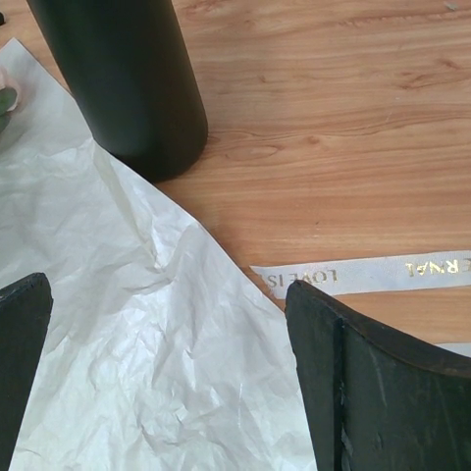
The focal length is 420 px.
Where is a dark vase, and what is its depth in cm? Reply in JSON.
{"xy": [116, 43], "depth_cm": 25.2}
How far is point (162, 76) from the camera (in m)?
0.283
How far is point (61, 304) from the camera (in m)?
0.331
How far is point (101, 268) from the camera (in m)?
0.338
